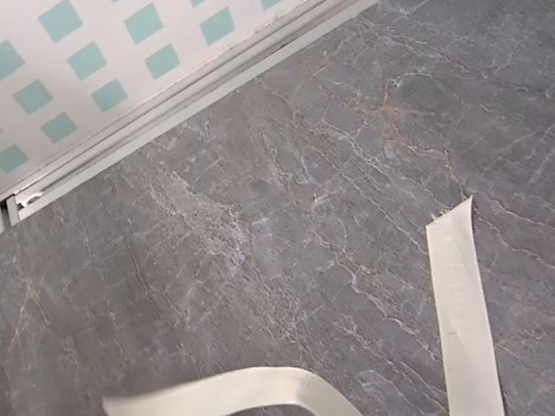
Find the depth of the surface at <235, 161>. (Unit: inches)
Approx. 16.8 inches.
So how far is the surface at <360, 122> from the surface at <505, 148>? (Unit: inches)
Approx. 3.4 inches.
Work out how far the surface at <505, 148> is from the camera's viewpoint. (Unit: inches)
Approx. 15.6 inches.
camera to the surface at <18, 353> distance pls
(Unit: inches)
Approx. 15.1 inches.
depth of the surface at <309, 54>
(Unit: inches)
Approx. 18.0 inches.
